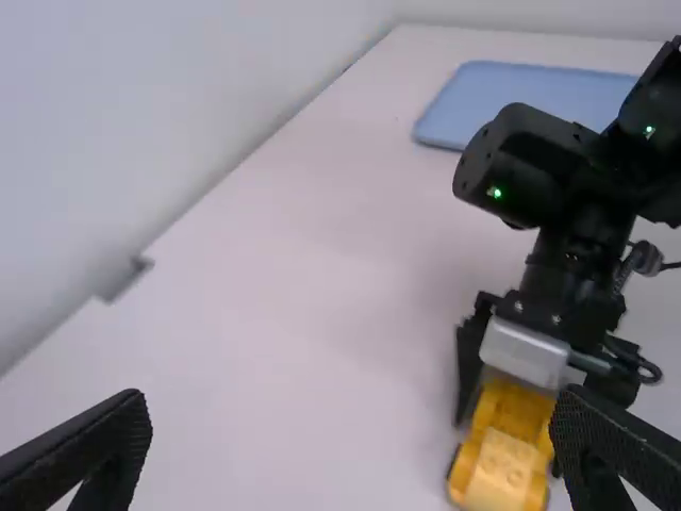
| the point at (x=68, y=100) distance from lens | 39.2 cm |
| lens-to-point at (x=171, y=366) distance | 37.6 cm |
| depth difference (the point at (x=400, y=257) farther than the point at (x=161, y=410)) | 9.3 cm |
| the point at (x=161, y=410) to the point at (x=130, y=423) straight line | 29.9 cm |
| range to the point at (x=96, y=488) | 8.1 cm |
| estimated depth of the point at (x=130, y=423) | 8.7 cm |
